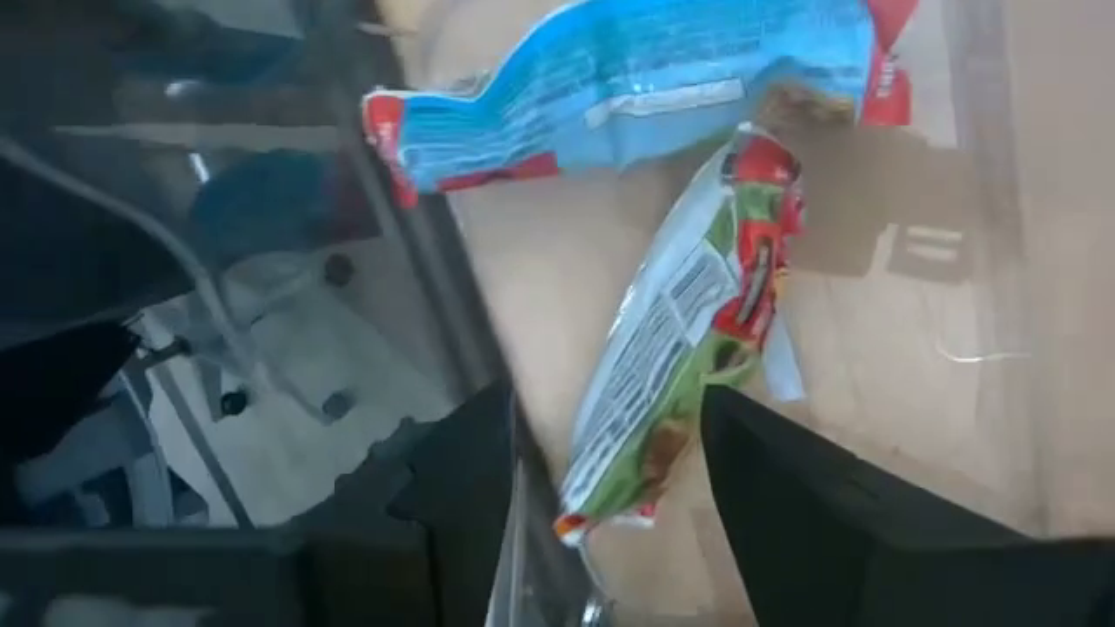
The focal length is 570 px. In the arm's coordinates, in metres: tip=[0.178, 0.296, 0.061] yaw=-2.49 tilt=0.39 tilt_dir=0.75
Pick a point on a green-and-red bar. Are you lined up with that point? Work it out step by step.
Green-and-red bar: at (689, 340)
Spot straight below the gripper: (645, 350)
Offset right in the picture ≈ 0.009 m
Offset up in the picture ≈ 0.004 m
Picture right, in the arm's axes = (cos(yaw), sin(yaw)) = (cos(-2.49), sin(-2.49)) = (-0.795, -0.606)
Picture up, in the arm's axes = (-sin(yaw), cos(yaw)) = (0.606, -0.795)
Move = offset right × picture right + offset up × picture up = 0.009 × (-0.795, -0.606) + 0.004 × (0.606, -0.795) = (-0.005, -0.009) m
Target = tip + move = (0.178, 0.296) + (-0.005, -0.009) = (0.173, 0.287) m
Distance to move = √((-0.005)² + (-0.009)²) = 0.010 m
Lined up (within 0.02 m)? 0.010 < 0.02, so yes
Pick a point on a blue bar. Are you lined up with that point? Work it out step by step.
Blue bar: at (636, 79)
Spot straight below the gripper: (645, 350)
Offset right in the picture ≈ -0.009 m
Offset up in the picture ≈ 0.058 m
Picture right, in the arm's axes = (cos(yaw), sin(yaw)) = (cos(-2.49), sin(-2.49)) = (-0.795, -0.606)
Picture up, in the arm's axes = (-sin(yaw), cos(yaw)) = (0.606, -0.795)
Move = offset right × picture right + offset up × picture up = -0.009 × (-0.795, -0.606) + 0.058 × (0.606, -0.795) = (0.042, -0.041) m
Target = tip + move = (0.178, 0.296) + (0.042, -0.041) = (0.220, 0.255) m
Distance to move = √(0.042² + (-0.041)²) = 0.059 m
Lined up (within 0.02 m)? 0.059 ≥ 0.02, so no
